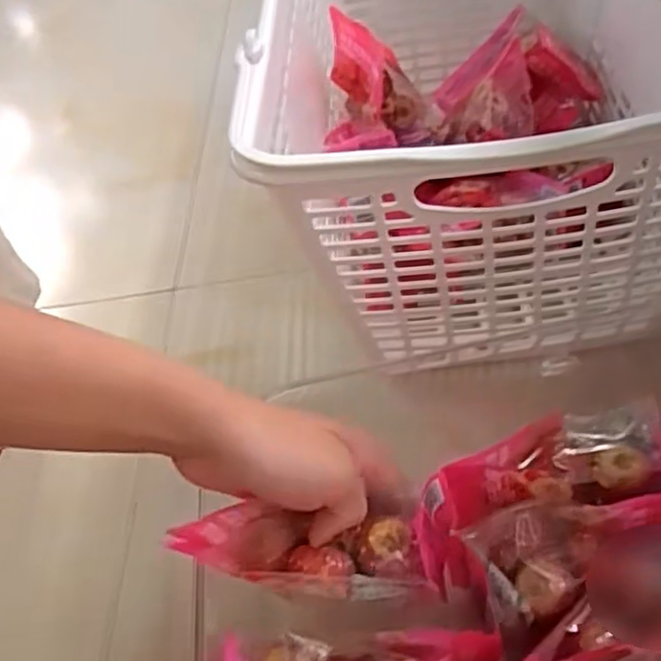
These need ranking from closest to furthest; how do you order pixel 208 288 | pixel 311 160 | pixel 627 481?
pixel 311 160 < pixel 627 481 < pixel 208 288

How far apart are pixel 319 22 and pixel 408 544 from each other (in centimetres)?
52.2

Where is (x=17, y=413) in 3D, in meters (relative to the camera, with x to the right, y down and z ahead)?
(-0.125, 0.032, 0.311)

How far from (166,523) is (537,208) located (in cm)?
34.4

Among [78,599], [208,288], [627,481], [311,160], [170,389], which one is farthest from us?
[208,288]

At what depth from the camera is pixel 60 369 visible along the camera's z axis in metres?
0.30

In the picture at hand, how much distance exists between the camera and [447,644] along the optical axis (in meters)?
0.36

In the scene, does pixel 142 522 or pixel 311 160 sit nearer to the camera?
pixel 311 160

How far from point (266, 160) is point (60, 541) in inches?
13.09

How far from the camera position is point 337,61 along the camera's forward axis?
2.016ft

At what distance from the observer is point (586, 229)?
413 mm

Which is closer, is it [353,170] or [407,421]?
[353,170]

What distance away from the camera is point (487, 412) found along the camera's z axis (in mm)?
560

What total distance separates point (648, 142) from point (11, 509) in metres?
0.50

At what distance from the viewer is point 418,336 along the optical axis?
2.022 feet

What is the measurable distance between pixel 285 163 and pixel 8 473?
348 millimetres

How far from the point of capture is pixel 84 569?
538 millimetres

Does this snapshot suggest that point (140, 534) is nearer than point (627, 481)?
No

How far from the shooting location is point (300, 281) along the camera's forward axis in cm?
64.3

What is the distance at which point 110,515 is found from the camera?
55.4cm

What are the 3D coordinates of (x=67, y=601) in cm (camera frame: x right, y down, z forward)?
(-17.5, 18.1, 52.9)

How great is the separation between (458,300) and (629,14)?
0.28 meters

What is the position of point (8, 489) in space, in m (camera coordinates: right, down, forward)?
(-0.232, 0.113, 0.567)
